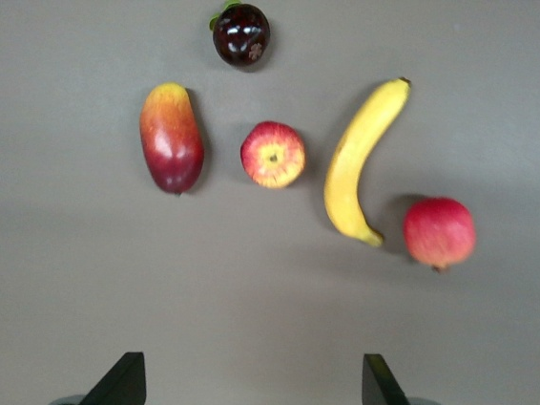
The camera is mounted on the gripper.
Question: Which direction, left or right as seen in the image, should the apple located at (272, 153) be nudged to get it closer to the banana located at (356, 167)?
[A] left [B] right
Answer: [B]

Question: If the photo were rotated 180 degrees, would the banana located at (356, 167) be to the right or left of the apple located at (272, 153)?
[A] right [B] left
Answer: [B]

